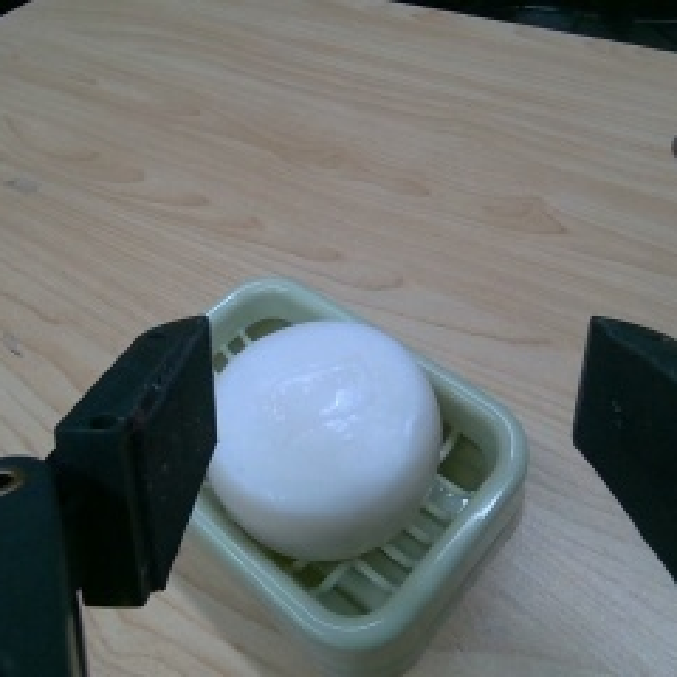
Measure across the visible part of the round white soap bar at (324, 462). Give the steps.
Real size ≈ 6.6 cm
Endpoints: (324, 322), (324, 559)
Apparent size = 559 - 322 = 237 px
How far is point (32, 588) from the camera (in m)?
0.053
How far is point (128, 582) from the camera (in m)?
0.072
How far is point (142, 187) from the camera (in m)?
0.332
